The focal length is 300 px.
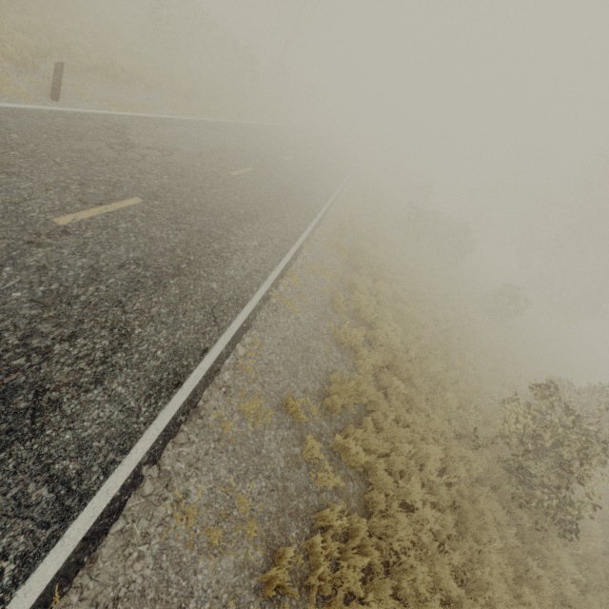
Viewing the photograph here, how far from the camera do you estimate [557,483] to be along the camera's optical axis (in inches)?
285

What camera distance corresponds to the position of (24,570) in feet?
9.10

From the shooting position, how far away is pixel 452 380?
10781 mm

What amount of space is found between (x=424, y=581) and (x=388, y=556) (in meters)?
0.62

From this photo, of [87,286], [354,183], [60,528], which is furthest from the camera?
[354,183]

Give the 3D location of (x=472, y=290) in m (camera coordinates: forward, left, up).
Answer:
(25.25, -13.93, 1.14)

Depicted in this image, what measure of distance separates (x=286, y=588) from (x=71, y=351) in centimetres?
415

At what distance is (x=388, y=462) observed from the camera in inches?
260

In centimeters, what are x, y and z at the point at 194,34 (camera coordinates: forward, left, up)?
(2398, 866, 2125)

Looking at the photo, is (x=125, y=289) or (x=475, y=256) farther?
(x=475, y=256)

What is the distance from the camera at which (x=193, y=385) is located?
4.99m

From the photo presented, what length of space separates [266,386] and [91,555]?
3.38m

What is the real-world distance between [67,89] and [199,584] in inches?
515

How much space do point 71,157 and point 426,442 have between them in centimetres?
1096

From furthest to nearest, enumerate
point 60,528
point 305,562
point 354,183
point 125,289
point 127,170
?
point 354,183, point 127,170, point 125,289, point 305,562, point 60,528

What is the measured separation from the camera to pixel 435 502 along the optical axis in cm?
668

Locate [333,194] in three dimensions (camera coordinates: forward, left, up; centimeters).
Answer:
(1969, -188, 711)

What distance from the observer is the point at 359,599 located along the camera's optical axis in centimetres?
451

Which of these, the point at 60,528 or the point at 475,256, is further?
the point at 475,256

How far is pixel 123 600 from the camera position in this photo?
122 inches

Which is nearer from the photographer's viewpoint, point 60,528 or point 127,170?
point 60,528

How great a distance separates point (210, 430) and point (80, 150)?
7.35 metres
